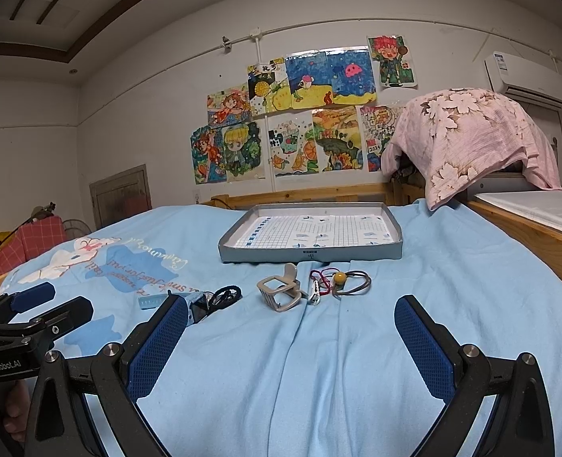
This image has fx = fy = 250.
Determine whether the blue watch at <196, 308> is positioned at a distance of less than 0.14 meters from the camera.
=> no
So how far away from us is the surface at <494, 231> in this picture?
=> approx. 0.293 meters
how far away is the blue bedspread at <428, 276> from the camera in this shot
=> approx. 0.270 meters
